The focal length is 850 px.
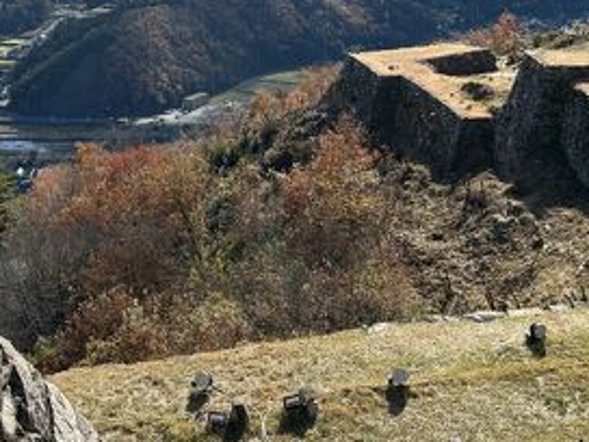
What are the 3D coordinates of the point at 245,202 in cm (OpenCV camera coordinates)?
(-194, -79, 3400)

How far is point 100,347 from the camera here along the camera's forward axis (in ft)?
72.7

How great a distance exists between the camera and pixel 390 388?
1273 centimetres

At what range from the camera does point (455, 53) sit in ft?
125

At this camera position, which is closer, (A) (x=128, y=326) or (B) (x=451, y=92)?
(A) (x=128, y=326)

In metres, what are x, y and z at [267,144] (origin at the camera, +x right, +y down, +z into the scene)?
(-1.36, -3.88, 42.39)

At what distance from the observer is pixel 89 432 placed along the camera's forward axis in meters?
8.99

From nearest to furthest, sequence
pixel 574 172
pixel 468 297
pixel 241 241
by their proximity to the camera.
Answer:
1. pixel 468 297
2. pixel 574 172
3. pixel 241 241

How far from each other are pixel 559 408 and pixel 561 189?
13.9 meters

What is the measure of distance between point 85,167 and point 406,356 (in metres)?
38.4

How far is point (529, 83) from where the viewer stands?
28.2 m

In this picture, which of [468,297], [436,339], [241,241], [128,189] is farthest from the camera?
[128,189]

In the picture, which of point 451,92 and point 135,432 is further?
point 451,92

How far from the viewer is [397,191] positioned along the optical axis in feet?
98.7

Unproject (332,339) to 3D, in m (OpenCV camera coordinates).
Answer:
(0.65, 1.99, 15.09)

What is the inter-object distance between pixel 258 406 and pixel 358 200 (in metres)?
16.4

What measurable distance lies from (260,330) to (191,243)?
12.7 meters

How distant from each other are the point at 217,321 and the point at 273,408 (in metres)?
9.91

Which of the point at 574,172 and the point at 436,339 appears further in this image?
the point at 574,172

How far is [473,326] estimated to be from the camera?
15.1 meters

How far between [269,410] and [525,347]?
423cm

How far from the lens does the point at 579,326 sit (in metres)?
14.4

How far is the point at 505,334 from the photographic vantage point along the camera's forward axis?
14400mm
